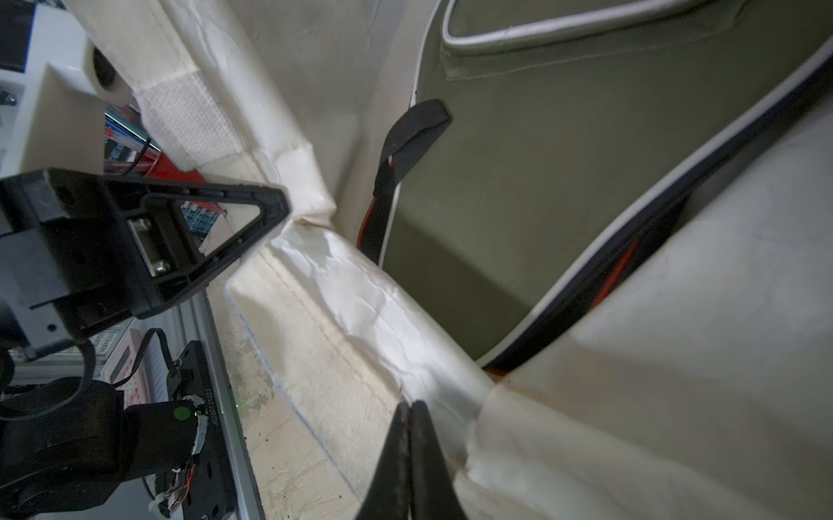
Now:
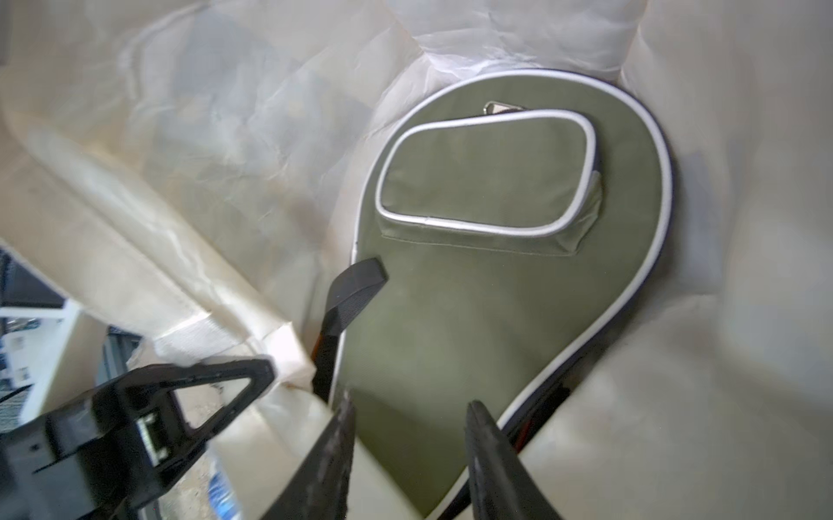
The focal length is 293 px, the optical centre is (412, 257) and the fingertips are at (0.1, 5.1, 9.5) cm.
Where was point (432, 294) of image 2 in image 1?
[509, 126]
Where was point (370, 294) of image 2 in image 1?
[430, 140]
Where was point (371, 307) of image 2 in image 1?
[430, 154]
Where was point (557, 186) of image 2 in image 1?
out of view
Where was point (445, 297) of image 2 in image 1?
[527, 125]
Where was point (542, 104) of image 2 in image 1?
out of view
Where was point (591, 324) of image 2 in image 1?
[743, 112]
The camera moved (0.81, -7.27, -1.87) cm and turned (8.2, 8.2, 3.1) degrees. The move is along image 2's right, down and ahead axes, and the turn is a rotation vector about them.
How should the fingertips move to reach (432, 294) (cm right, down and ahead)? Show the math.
Same point in image 1: (509, 126)
Lens distortion: small
With the camera's turn undone = (509, 126) rotated by (-8.2, -8.2, -3.1) degrees = (455, 174)
Disparity in y = 174 - 294 = -120 px
Pixels from centre = 174 - 257 = -83 px
Depth = (focal length × move down - pixels from centre × move ahead) / disparity = (293 × (-7.27) - (-83) × (-1.87)) / (-120) = (-2130.11 - 155.21) / (-120) = -2285.32 / (-120) = 19.0 cm
Right of the camera = (x - centre x) × depth / focal length = (432 - 412) × 19.0 / 293 = 1.3 cm
Down from the camera = (y - centre y) × depth / focal length = (294 - 257) × 19.0 / 293 = 2.4 cm
From the fingertips = (right, down, depth) - fingertips = (1.3, 2.4, 19.0) - (0.1, 5.1, 9.5) = (1.2, -2.7, 9.5) cm
Between the fingers? no
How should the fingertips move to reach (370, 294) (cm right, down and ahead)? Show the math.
Same point in image 1: (430, 140)
Lens distortion: small
With the camera's turn undone = (430, 140) rotated by (-8.2, -8.2, -3.1) degrees = (383, 186)
Disparity in y = 186 - 294 = -108 px
Pixels from centre = 186 - 257 = -71 px
Depth = (focal length × move down - pixels from centre × move ahead) / disparity = (293 × (-7.27) - (-71) × (-1.87)) / (-108) = (-2130.11 - 132.77) / (-108) = -2262.88 / (-108) = 21.0 cm
Right of the camera ≈ -2.9 cm
Down from the camera ≈ 2.5 cm
From the fingertips = (right, down, depth) - fingertips = (-2.9, 2.5, 21.0) - (0.1, 5.1, 9.5) = (-3.0, -2.6, 11.5) cm
Between the fingers? no
